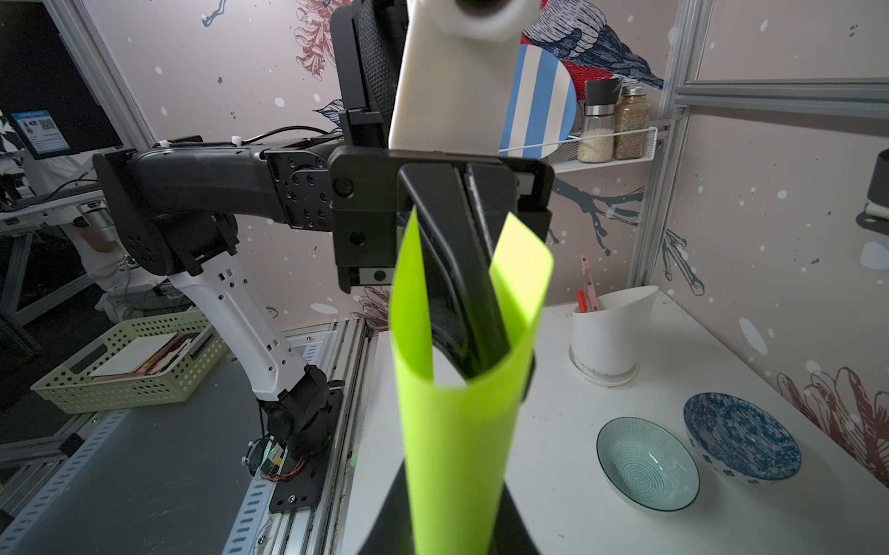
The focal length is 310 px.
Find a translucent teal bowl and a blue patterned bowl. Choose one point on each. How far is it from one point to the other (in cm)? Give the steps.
Translucent teal bowl: at (647, 461), depth ≈ 42.5 cm
Blue patterned bowl: at (741, 436), depth ≈ 44.6 cm
Offset across the image ≈ 15.0 cm
Depth offset = 44.6 − 42.5 = 2.1 cm
Straight-line distance = √(offset across the image² + depth offset²) = √(15.0² + 2.1²) = 15.1 cm
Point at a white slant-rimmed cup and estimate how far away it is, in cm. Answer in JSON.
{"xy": [605, 331], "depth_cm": 50.6}
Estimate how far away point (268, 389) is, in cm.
43.5
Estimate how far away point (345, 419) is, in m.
0.572
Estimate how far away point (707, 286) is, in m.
0.644
